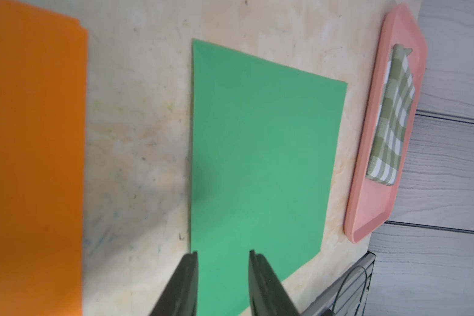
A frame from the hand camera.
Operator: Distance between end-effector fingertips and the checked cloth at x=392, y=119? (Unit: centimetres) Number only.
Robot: 31.4
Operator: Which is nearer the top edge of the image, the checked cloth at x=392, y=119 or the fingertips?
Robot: the checked cloth at x=392, y=119
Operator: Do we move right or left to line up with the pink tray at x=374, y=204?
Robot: right
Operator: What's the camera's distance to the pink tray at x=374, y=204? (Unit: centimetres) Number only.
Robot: 33.9
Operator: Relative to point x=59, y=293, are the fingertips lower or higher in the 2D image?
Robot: higher
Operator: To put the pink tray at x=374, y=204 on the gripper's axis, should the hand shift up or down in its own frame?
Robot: down
